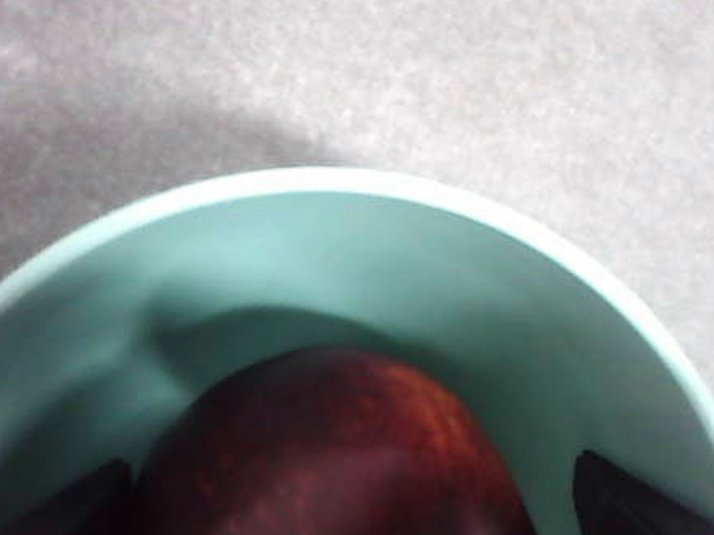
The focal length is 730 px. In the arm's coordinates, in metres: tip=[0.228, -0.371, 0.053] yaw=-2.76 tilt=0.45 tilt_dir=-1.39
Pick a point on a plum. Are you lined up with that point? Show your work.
Plum: pixel (336, 516)
Going straight down, the gripper lands at: (362, 476)
Error right in the picture: about -0.006 m
Error up in the picture: about -0.001 m
Picture right, in the arm's axes = (cos(yaw), sin(yaw)) = (cos(-2.76), sin(-2.76)) = (-0.928, -0.372)
Picture up, in the arm's axes = (-sin(yaw), cos(yaw)) = (0.372, -0.928)
Move = error right * picture right + error up * picture up = -0.006 * (-0.928, -0.372) + (-0.001) * (0.372, -0.928) = (0.005, 0.003) m
Target = tip + move = (0.228, -0.371) + (0.005, 0.003) = (0.233, -0.368) m
Distance to move = sqrt(0.005^2 + 0.003^2) = 0.006 m
Lined up (within 0.02 m)? 0.006 < 0.02, so yes
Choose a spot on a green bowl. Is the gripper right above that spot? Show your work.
Green bowl: pixel (314, 259)
Going straight down, the gripper lands at: (362, 476)
Error right in the picture: about -0.008 m
Error up in the picture: about 0.037 m
Picture right, in the arm's axes = (cos(yaw), sin(yaw)) = (cos(-2.76), sin(-2.76)) = (-0.928, -0.372)
Picture up, in the arm's axes = (-sin(yaw), cos(yaw)) = (0.372, -0.928)
Move = error right * picture right + error up * picture up = -0.008 * (-0.928, -0.372) + 0.037 * (0.372, -0.928) = (0.021, -0.031) m
Target = tip + move = (0.228, -0.371) + (0.021, -0.031) = (0.249, -0.402) m
Distance to move = sqrt(0.021^2 + (-0.031)^2) = 0.037 m
Lined up (within 0.02 m)? 0.037 >= 0.02, so no
